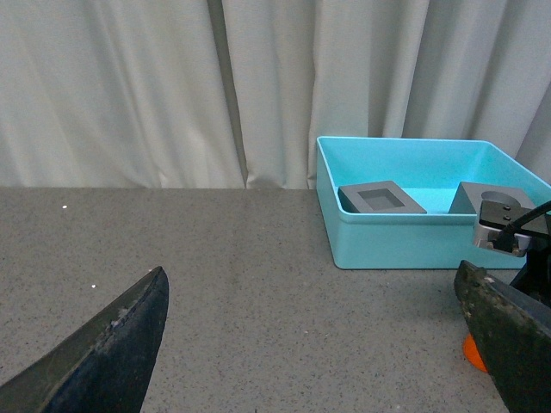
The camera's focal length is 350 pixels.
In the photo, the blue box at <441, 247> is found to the right of the gripper.
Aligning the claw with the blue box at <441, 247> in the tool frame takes 213 mm to the right and 204 mm down.
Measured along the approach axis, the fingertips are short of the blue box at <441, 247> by 294 mm.
